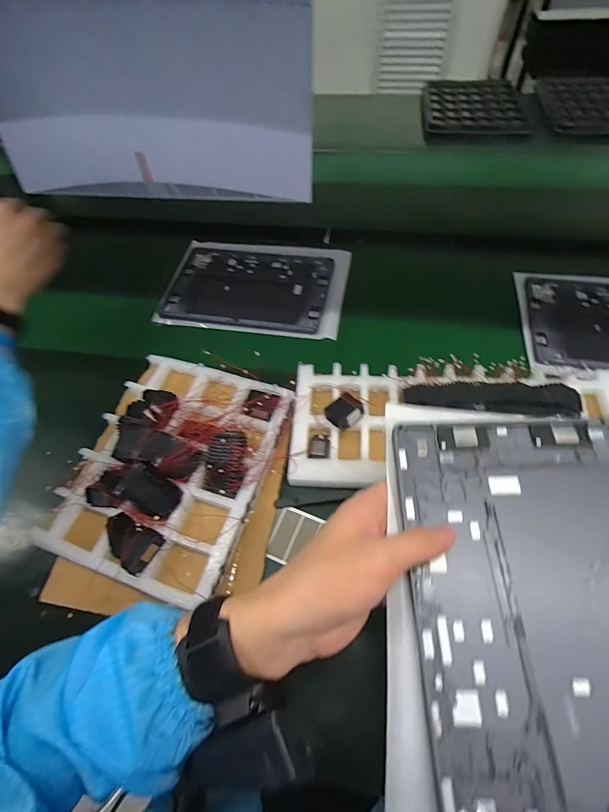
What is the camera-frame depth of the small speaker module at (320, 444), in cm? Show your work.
Edge pixels: (318, 433), (318, 459)
Real size across the view ~ 3.0 cm
Apparent size = 459 - 433 = 26 px
Focal length ~ 380 px
Depth = focal length * real size / apparent size = 380 * 3.0 / 26 = 43.8 cm
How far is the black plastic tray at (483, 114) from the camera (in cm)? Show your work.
Edge pixels: (421, 124), (530, 121)
Real size across the view ~ 27.8 cm
Apparent size = sqrt((530 - 421)**2 + (124 - 121)**2) = 109 px
Depth = focal length * real size / apparent size = 380 * 27.8 / 109 = 96.9 cm
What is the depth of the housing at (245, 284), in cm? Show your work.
Edge pixels: (170, 281), (329, 296)
Real size across the view ~ 26.5 cm
Apparent size = sqrt((329 - 170)**2 + (296 - 281)**2) = 160 px
Depth = focal length * real size / apparent size = 380 * 26.5 / 160 = 62.9 cm
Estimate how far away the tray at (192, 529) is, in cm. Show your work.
Edge pixels: (34, 534), (270, 534)
Real size across the view ~ 26.8 cm
Apparent size = 270 - 34 = 236 px
Depth = focal length * real size / apparent size = 380 * 26.8 / 236 = 43.2 cm
